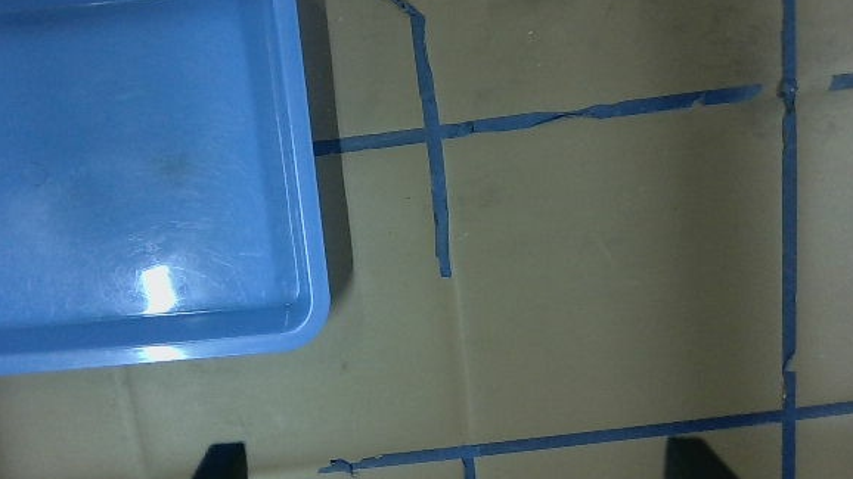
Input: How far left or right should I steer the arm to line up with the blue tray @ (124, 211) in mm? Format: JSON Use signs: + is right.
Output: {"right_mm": -205}
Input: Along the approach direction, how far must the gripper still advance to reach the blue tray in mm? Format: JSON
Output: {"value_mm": 320}
